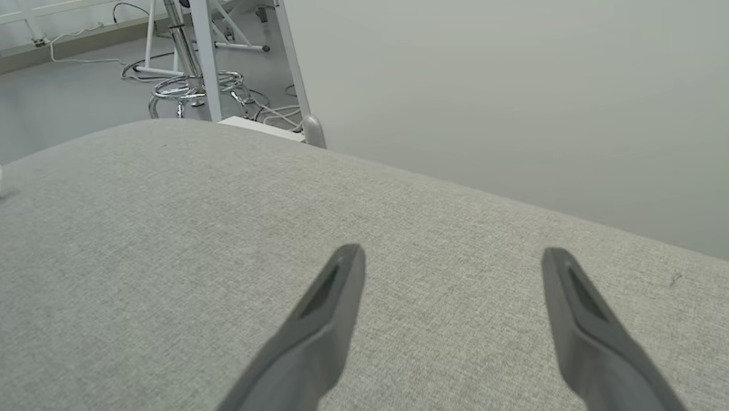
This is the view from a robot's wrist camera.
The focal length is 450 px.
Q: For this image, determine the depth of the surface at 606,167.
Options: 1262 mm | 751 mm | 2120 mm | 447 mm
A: 447 mm
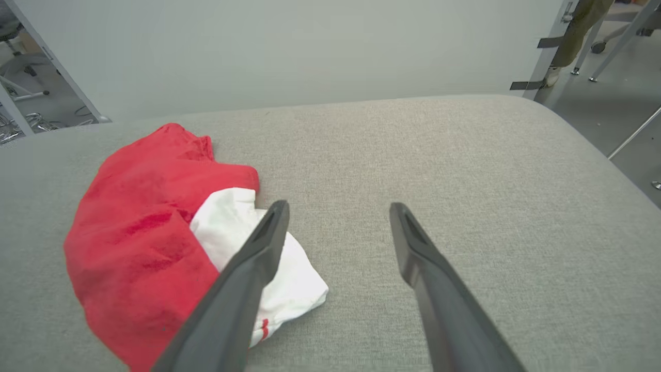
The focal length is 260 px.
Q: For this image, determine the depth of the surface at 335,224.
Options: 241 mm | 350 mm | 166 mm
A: 241 mm
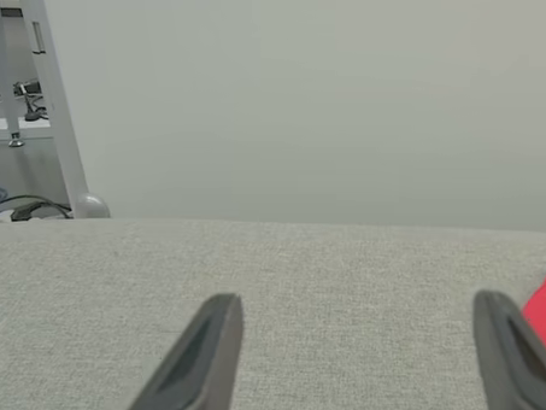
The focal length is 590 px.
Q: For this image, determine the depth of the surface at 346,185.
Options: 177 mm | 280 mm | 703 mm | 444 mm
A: 703 mm
